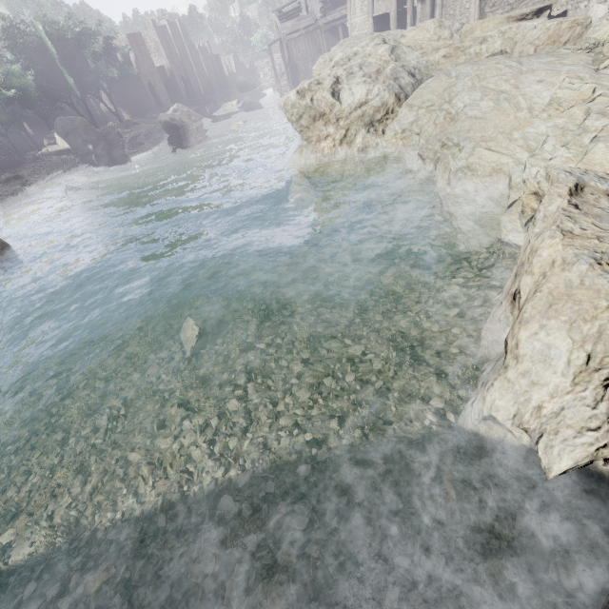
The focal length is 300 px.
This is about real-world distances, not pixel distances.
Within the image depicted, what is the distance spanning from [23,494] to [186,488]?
8.48 feet

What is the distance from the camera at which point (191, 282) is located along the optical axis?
25.3 ft

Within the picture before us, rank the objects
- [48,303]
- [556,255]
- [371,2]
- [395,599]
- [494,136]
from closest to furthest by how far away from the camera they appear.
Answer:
[395,599] < [556,255] < [494,136] < [48,303] < [371,2]

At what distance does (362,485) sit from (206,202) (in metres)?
13.3

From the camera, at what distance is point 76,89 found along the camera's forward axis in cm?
3334

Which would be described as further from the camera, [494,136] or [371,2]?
[371,2]

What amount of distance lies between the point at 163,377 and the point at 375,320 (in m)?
3.71

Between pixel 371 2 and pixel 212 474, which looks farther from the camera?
pixel 371 2

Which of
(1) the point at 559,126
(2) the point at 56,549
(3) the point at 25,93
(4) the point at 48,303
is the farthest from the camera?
(3) the point at 25,93

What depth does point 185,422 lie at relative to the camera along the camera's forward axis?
14.2 feet

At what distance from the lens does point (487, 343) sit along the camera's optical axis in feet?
11.8

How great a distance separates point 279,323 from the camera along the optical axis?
5516 millimetres

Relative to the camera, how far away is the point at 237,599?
2.67 meters

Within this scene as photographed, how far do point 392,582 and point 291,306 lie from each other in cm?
416

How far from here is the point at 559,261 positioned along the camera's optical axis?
8.38ft

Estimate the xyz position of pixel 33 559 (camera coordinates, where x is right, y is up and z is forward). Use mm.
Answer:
(-3067, -2894, 3449)

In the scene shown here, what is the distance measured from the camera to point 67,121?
28.6 meters

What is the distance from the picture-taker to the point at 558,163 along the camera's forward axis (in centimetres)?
399

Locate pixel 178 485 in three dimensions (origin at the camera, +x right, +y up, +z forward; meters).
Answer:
(-1.50, -2.16, 3.62)

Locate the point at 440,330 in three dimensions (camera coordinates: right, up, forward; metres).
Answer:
(1.93, -0.37, 4.33)

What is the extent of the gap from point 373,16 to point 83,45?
105 ft

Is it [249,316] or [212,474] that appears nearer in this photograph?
[212,474]

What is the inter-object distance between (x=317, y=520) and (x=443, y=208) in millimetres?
5932
